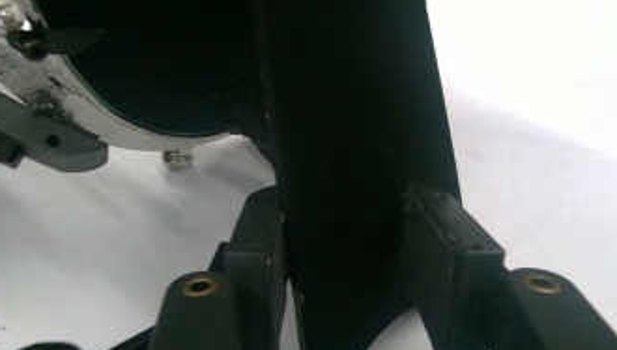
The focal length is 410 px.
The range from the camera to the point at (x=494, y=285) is 6.8 centimeters.
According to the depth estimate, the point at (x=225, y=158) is 17.4 centimeters from the camera.
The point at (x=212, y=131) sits 13.7 centimeters from the camera.
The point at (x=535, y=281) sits 6.6 centimeters from the camera.
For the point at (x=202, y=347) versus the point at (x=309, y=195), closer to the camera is the point at (x=202, y=347).
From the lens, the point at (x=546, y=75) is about 21.5 centimeters away.
